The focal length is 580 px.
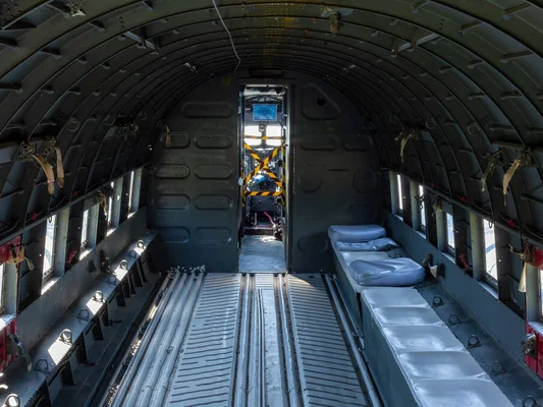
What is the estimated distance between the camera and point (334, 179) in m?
13.5

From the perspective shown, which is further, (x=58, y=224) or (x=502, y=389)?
(x=58, y=224)

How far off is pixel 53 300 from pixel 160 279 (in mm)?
4754

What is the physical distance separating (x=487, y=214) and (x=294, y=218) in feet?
20.6

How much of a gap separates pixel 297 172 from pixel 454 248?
16.2 ft

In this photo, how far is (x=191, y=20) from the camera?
259 inches

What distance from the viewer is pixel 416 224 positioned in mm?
11438

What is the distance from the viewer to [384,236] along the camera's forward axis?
12925 mm

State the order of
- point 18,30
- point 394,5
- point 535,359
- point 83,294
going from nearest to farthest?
1. point 18,30
2. point 394,5
3. point 535,359
4. point 83,294

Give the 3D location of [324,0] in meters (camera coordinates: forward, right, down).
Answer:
(5.49, 0.50, -1.94)

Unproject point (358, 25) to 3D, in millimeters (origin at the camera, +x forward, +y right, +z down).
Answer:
(6682, 1002, -2058)

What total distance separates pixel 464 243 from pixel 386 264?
5.11 feet

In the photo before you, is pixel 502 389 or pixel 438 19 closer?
pixel 438 19

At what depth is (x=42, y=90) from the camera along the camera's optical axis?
5.90 m

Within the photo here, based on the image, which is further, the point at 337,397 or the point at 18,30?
the point at 337,397

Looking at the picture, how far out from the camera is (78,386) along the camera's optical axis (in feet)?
26.4

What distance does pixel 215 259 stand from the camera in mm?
13772

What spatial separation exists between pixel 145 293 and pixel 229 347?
3189mm

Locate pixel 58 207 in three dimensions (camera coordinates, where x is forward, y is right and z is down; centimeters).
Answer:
(804, -299, 5)

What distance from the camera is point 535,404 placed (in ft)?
20.2

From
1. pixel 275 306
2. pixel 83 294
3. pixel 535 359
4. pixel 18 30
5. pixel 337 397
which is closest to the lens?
pixel 18 30

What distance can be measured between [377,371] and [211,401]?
2312 millimetres

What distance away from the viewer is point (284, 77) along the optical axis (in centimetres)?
1310
